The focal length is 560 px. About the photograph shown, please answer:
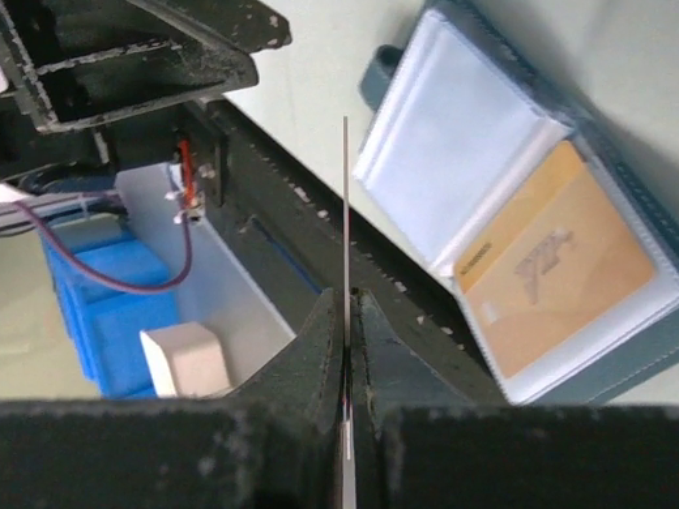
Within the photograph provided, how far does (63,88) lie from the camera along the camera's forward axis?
8.55 inches

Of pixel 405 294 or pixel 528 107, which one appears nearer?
pixel 528 107

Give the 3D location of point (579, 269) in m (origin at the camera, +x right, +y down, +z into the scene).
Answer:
(0.079, 0.005, 0.183)

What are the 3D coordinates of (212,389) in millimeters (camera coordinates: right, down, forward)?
(-133, 141, 595)

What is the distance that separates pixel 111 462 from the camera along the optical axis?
0.033 metres

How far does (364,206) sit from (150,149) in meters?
0.255

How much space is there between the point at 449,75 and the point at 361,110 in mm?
86

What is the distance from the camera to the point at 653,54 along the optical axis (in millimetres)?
158

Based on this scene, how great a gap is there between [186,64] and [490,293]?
0.149 m

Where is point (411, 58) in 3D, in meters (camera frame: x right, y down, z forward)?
(0.028, -0.076, 0.214)

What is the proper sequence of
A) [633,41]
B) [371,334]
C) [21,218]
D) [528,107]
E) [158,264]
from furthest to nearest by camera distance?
1. [21,218]
2. [158,264]
3. [528,107]
4. [633,41]
5. [371,334]

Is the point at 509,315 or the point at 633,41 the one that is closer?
the point at 633,41

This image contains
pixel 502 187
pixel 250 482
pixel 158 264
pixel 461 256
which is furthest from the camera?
pixel 158 264

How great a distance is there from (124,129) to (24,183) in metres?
0.088

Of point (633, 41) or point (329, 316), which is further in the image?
point (633, 41)

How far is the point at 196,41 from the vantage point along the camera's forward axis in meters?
0.208

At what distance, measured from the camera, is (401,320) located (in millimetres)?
304

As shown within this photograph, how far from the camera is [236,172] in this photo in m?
0.437

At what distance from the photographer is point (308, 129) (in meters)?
0.333

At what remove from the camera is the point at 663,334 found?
16.4 cm

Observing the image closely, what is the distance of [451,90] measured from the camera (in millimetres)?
205

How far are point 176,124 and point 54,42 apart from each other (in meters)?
0.279

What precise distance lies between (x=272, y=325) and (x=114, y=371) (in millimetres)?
334
